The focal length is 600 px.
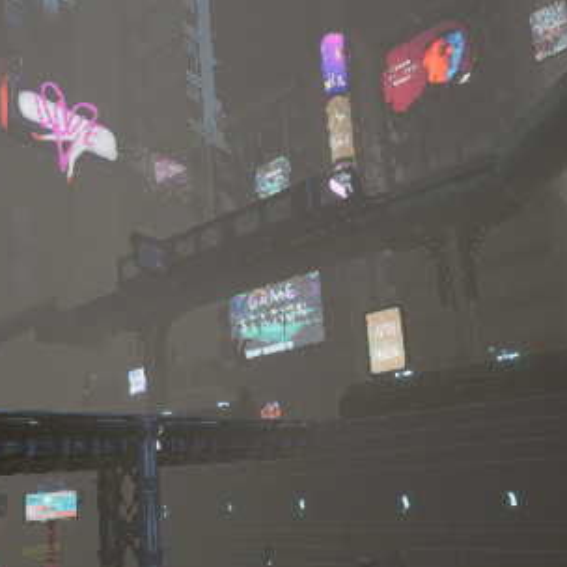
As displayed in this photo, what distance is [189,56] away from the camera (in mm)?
73887

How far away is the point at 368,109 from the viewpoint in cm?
6618

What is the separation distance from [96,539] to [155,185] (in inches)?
1628

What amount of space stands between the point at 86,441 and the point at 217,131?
56.7 meters

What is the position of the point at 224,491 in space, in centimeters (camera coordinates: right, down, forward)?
(-386, 1361, 3720)

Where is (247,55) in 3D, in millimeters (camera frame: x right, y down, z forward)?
(-3482, -20763, 59495)

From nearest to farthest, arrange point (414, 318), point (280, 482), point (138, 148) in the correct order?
point (280, 482) < point (414, 318) < point (138, 148)

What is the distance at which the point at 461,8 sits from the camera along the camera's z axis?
46.6 m

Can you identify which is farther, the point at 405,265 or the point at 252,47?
the point at 252,47

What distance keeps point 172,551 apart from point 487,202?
30.0 m

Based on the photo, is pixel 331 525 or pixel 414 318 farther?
pixel 414 318

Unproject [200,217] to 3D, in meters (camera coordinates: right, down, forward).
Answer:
(-9.32, -6.91, 68.14)

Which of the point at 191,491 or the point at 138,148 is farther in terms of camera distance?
the point at 138,148

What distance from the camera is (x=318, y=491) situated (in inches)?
1314

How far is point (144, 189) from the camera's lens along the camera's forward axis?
72.5 m

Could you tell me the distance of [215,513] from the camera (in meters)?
37.5

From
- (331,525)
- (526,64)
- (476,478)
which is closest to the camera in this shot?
(476,478)

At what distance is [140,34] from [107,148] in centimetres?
1525

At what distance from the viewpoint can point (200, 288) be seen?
1764 inches

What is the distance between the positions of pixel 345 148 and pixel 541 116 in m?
32.2

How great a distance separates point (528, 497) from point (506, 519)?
1.53 metres

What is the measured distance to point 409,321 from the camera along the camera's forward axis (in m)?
45.1

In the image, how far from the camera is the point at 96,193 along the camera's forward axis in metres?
78.6
